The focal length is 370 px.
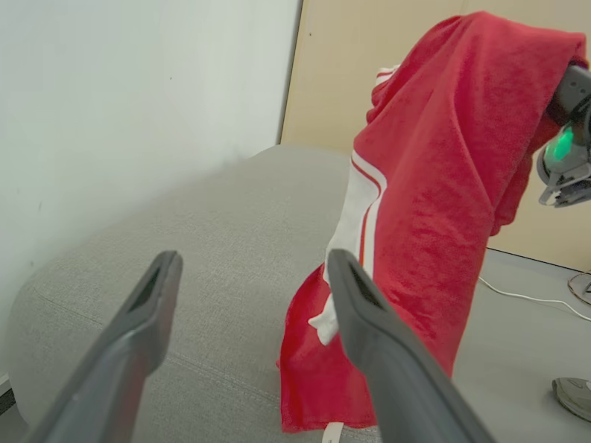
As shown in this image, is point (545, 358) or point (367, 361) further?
point (545, 358)

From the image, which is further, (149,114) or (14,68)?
(149,114)

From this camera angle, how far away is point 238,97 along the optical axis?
3.847 feet

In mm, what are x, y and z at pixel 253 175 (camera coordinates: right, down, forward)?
(-99, -109, 855)

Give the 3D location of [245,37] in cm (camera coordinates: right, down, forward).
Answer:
(-15.2, -56.1, 110.5)

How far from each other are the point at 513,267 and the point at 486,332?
1.726ft

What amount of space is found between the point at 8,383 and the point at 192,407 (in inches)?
17.88

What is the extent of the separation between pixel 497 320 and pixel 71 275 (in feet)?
3.87

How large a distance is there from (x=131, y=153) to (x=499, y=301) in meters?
1.21

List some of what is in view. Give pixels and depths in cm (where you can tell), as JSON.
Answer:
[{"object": "seat", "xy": [215, 247], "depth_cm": 52.7}, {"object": "hanging garment", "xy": [439, 193]}]

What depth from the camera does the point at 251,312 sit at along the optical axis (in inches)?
16.95

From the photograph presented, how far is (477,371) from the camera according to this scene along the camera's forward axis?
3.099 ft

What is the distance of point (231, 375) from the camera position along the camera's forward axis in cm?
37.2

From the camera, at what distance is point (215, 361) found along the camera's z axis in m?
0.38

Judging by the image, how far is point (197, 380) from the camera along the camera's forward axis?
14.56 inches

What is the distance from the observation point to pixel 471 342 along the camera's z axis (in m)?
1.04

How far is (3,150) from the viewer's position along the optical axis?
0.47 metres

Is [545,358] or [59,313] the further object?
[545,358]
